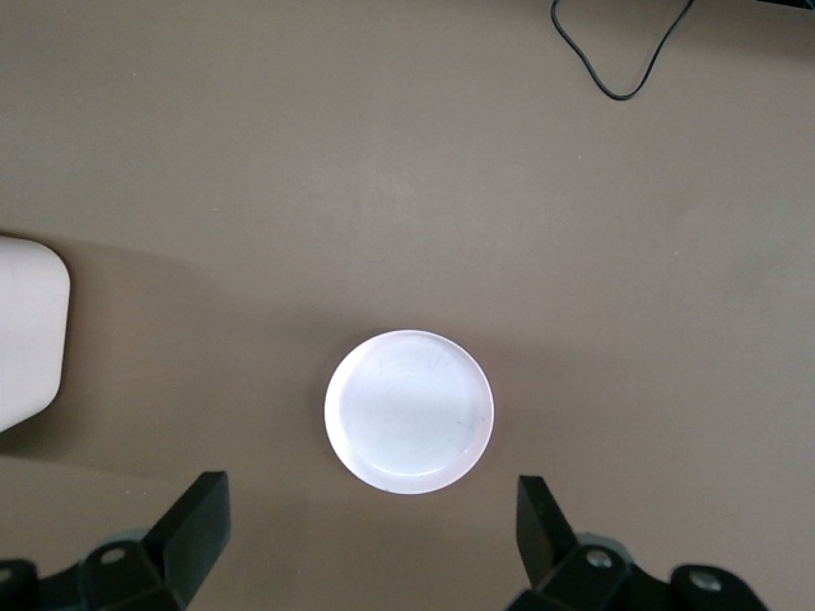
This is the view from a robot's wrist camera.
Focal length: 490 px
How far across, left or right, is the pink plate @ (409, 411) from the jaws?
right 0.013 metres
